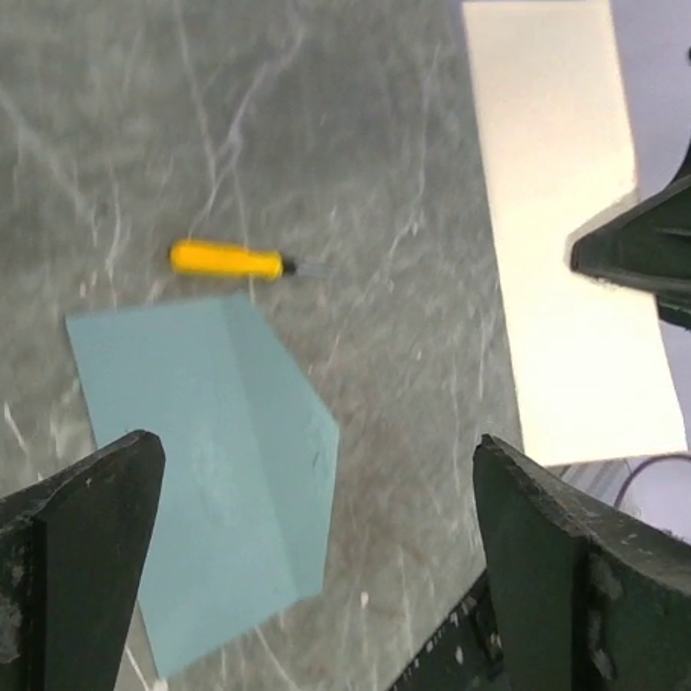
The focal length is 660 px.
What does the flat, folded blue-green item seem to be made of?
It seems to be made of paper or thin card.

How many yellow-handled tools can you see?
One

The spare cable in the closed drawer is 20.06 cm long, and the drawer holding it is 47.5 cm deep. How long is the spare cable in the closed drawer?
The spare cable is 20.06 cm long.

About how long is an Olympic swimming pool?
50 metres

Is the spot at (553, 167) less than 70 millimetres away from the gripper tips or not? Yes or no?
No.

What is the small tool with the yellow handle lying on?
A grey marbled surface

